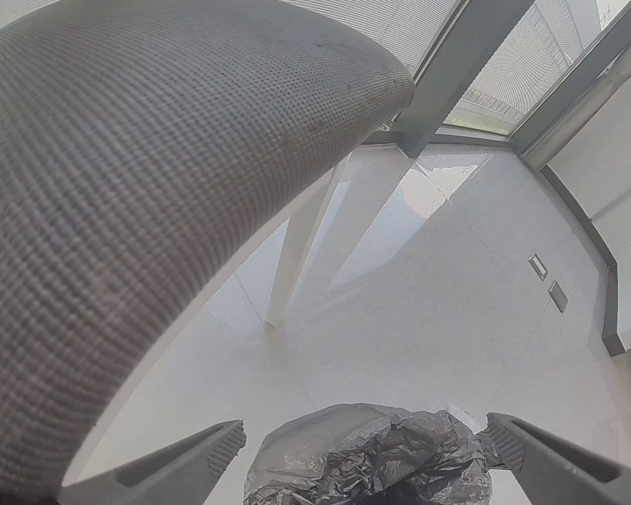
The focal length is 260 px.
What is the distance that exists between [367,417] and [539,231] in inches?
57.81

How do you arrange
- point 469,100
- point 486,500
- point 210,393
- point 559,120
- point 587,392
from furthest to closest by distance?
point 559,120
point 469,100
point 587,392
point 210,393
point 486,500

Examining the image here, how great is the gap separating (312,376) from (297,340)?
0.07 m

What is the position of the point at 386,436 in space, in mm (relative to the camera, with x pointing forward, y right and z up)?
(206, 64, -177)

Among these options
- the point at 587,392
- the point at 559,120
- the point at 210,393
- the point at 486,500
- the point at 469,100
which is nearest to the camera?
the point at 486,500

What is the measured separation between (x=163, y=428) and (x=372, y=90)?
19.39 inches

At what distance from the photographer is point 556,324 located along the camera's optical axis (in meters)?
0.73

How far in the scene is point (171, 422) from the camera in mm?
341

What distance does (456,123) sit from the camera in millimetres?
1231

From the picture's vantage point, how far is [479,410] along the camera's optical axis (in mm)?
471

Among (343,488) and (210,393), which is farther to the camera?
(210,393)

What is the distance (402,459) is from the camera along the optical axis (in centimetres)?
20.6

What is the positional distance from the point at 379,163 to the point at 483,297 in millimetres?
571

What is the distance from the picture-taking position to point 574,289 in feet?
3.07

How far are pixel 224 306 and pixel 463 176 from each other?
1124 millimetres

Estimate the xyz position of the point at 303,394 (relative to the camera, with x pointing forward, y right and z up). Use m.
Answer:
(0.421, -0.027, -0.250)

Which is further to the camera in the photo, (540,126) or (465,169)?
(540,126)

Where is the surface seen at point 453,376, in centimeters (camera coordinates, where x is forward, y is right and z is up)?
(51.0, 32.1, -28.7)

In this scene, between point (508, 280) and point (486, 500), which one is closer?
point (486, 500)

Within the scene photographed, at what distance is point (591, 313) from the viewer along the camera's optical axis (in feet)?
2.93

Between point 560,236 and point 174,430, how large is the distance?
197.5 centimetres

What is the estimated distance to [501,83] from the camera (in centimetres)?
105.9

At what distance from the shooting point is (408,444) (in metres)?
0.21
